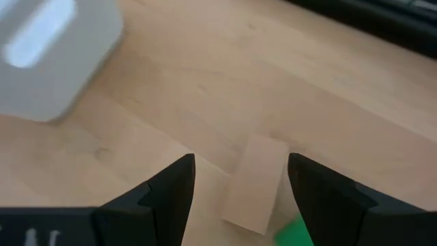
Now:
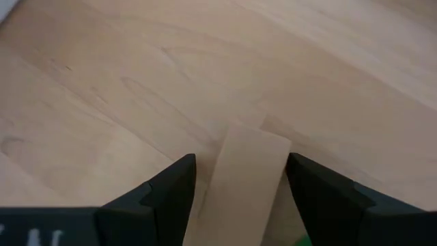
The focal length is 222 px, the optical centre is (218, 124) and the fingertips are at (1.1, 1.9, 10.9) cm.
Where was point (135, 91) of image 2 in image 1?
[183, 116]
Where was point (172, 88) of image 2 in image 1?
[209, 113]
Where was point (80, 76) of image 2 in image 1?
[146, 107]
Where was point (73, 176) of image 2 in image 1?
[142, 174]
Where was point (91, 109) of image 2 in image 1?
[154, 129]
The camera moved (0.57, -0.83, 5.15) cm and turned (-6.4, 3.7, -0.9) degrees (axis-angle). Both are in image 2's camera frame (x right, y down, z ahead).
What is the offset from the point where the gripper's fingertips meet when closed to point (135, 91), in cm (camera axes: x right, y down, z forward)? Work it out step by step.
Same point in image 1: (183, 116)
Lens distortion: small
Corrected for the turn = (183, 116) rotated by (6.4, -3.7, 0.9) degrees = (168, 90)
Disparity in x = 168 - 135 = 33 px
Pixels from centre = 168 - 218 = -50 px
Depth = (focal length · move right - pixels from centre · move ahead) / disparity = (222 · 0.57 - (-50) · 5.15) / 33 = (126.54 - (-257.5)) / 33 = 384.04 / 33 = 11.6 cm
Right of the camera = (x - centre x) · depth / focal length = (135 - 218) · 11.6 / 222 = -4.3 cm
Down from the camera = (y - centre y) · depth / focal length = (91 - 124) · 11.6 / 222 = -1.7 cm
From the fingertips = (right, down, depth) - fingertips = (-4.3, -1.7, 11.6) - (1.1, 1.9, 10.9) = (-5.4, -3.6, 0.7) cm
Between the fingers? no
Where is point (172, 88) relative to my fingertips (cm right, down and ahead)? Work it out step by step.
Same point in image 1: (209, 113)
Lens distortion: small
Corrected for the turn = (209, 113) rotated by (6.4, -3.7, 0.9) degrees = (195, 88)
Disparity in x = 195 - 172 = 23 px
Pixels from centre = 195 - 218 = -23 px
Depth = (focal length · move right - pixels from centre · move ahead) / disparity = (222 · 0.57 - (-23) · 5.15) / 23 = (126.54 - (-118.45)) / 23 = 244.99 / 23 = 10.7 cm
Right of the camera = (x - centre x) · depth / focal length = (172 - 218) · 10.7 / 222 = -2.2 cm
Down from the camera = (y - centre y) · depth / focal length = (88 - 124) · 10.7 / 222 = -1.7 cm
From the fingertips = (right, down, depth) - fingertips = (-2.2, -1.7, 10.7) - (1.1, 1.9, 10.9) = (-3.3, -3.6, -0.2) cm
Between the fingers? no
